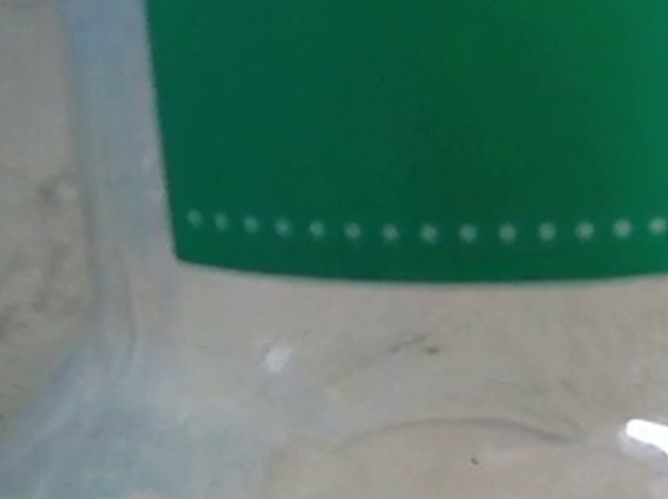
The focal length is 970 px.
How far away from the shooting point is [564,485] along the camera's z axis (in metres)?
0.236

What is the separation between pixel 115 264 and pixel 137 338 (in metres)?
0.041

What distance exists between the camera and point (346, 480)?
242mm

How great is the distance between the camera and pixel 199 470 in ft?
0.819

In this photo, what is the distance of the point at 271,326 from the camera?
290 millimetres

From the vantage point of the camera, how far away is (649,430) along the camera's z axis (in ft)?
0.835

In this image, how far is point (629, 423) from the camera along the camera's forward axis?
258 millimetres

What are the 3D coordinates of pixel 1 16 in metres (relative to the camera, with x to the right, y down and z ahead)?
(-0.171, -0.120, 0.558)

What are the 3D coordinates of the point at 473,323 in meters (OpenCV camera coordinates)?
(0.041, 0.022, 0.281)

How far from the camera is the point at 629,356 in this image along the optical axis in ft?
0.919

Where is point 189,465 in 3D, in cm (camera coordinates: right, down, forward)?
(-3.7, 5.6, 25.2)

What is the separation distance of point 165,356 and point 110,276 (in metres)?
0.052

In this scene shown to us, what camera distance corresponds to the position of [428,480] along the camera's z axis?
24.0cm

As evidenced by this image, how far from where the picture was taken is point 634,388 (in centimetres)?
27.0
